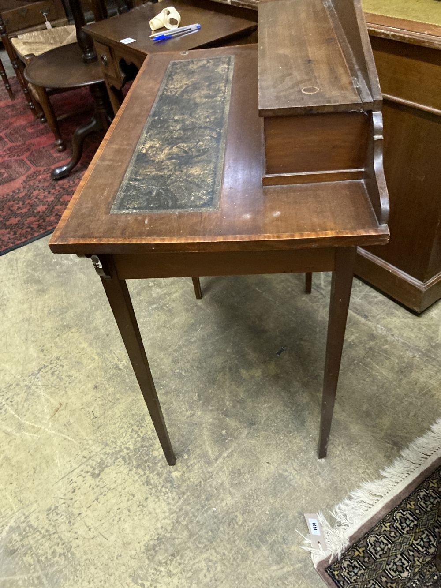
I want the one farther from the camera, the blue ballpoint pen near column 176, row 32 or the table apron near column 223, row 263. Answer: the blue ballpoint pen
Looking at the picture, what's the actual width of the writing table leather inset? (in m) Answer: 0.16 m
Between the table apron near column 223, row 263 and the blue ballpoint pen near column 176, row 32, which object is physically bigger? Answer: the table apron
